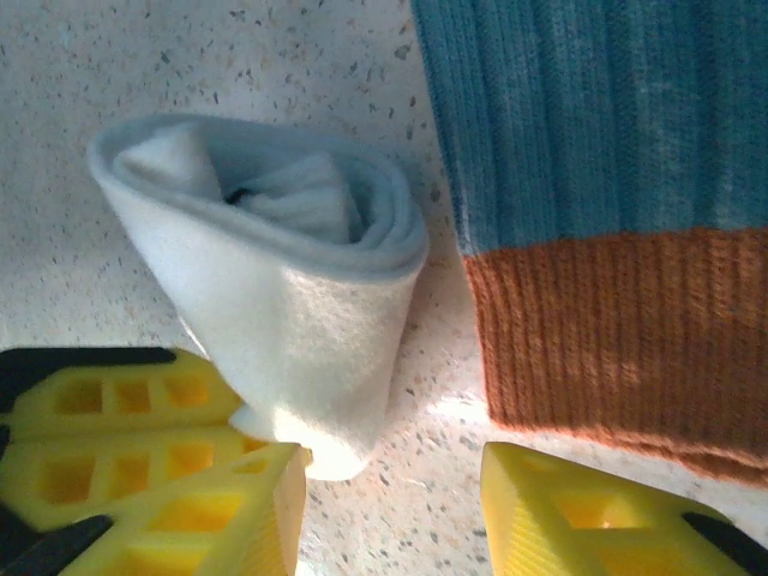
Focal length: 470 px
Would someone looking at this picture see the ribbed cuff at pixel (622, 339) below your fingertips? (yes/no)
No.

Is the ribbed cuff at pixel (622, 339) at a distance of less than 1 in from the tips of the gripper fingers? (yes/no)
No.

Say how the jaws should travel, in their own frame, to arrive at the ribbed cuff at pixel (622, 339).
1.7 in to the right; 1.0 in up; 0.2 in forward.

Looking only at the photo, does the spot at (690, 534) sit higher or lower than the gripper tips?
Lower.

